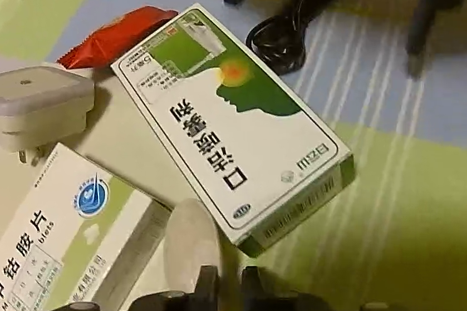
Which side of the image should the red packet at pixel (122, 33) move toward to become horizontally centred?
right
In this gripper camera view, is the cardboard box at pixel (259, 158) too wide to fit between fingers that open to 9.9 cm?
no
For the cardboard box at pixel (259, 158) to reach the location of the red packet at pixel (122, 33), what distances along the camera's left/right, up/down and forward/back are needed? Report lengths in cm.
left 6.8, up 6.9, forward 5.9
